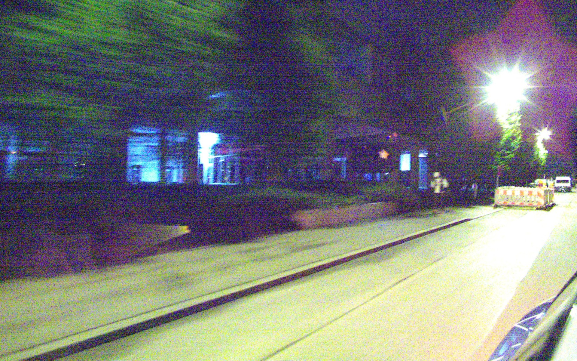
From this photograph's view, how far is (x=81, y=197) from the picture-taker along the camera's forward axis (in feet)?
20.2

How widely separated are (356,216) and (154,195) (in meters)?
6.72

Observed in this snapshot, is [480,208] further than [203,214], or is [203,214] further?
[480,208]

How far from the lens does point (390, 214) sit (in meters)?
12.2

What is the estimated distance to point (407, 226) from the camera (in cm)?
928

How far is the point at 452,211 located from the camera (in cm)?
1393

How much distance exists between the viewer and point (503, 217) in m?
12.9

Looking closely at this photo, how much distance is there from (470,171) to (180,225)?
22590 mm

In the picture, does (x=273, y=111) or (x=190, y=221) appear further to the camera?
(x=273, y=111)

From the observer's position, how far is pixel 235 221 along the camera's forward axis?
7.76m

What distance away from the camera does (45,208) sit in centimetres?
547

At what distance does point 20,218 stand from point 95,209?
104 cm

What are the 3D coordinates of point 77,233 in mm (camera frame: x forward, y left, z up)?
(5340, 3715, -965)

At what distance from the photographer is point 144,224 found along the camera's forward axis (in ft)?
20.3

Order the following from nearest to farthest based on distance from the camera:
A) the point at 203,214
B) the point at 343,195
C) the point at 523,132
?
the point at 203,214, the point at 343,195, the point at 523,132

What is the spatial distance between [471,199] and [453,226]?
13044mm

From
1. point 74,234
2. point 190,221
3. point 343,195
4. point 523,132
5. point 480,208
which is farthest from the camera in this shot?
point 523,132

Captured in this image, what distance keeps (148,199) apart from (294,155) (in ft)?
15.9

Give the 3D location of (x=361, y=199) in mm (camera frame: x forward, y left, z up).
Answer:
(11495, -2978, -825)

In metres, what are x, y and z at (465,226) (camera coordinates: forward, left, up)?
(10.26, -6.22, -1.62)

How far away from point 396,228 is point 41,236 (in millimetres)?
8330

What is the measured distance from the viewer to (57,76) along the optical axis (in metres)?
4.27

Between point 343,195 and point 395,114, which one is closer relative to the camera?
point 343,195
